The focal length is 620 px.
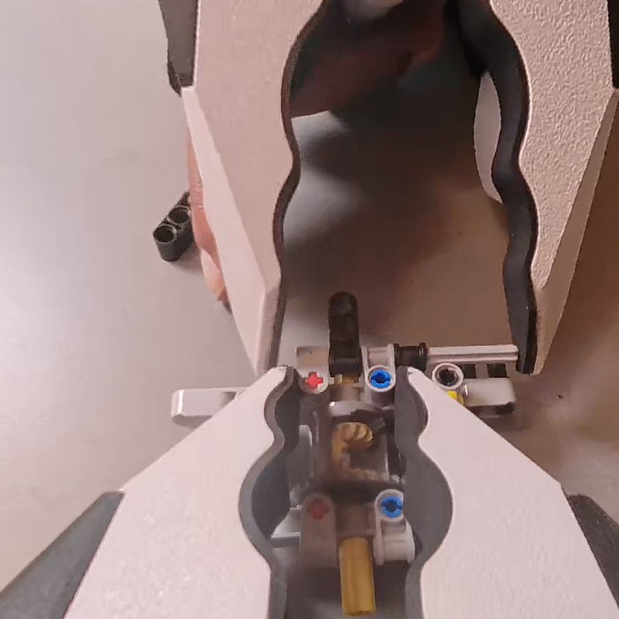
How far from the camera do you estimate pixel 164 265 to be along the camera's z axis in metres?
0.196

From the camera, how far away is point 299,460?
0.477 ft

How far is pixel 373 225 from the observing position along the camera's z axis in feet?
0.670

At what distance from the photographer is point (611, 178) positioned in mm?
214

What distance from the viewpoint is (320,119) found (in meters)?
0.230

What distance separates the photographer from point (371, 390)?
0.144 m
